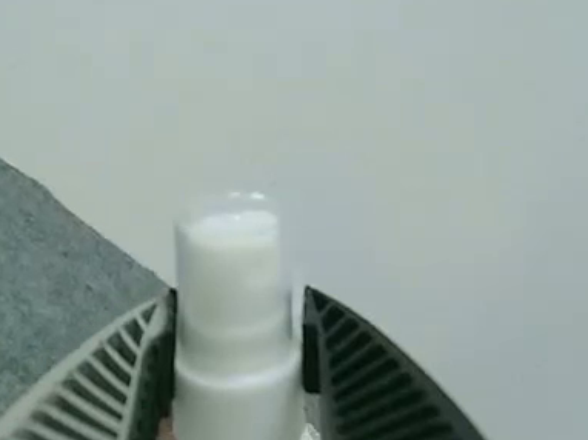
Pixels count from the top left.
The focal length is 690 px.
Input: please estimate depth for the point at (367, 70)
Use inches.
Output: 19.6
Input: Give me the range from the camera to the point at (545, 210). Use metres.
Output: 0.520
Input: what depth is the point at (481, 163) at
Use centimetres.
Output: 51.2
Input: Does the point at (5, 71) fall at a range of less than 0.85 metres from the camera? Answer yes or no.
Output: Yes.
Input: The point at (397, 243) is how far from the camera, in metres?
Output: 0.538
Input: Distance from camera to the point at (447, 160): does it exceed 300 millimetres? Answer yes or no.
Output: Yes.
